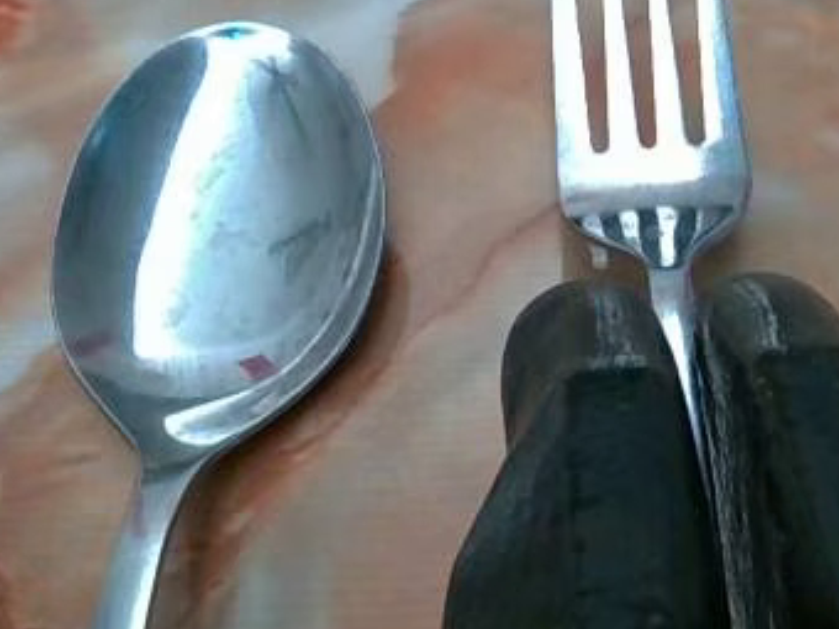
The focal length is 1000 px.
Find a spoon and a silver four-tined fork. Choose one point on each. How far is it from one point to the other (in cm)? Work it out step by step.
Spoon: at (223, 208), depth ≈ 11.0 cm
Silver four-tined fork: at (657, 201), depth ≈ 13.5 cm
Gap across the image ≈ 5.1 cm
Depth gap = 13.5 − 11.0 = 2.5 cm
Distance = √(gap across the image² + depth gap²) = √(5.1² + 2.5²) = 5.7 cm
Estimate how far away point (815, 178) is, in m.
0.14
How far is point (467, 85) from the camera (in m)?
0.15
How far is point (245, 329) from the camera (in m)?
0.11
